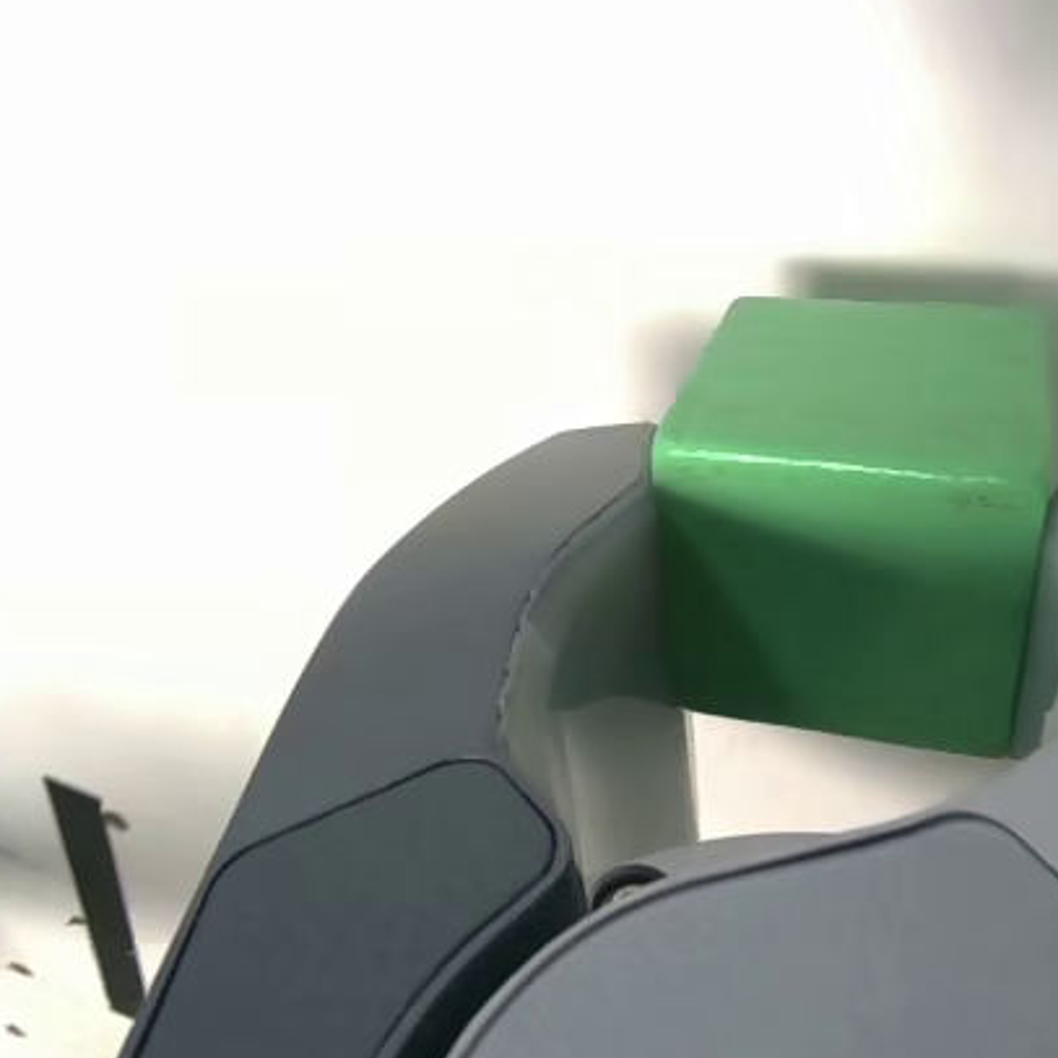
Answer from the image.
Could you tell me the width of the green cube located at (864, 516) (centimeters)? Number only.
3.8
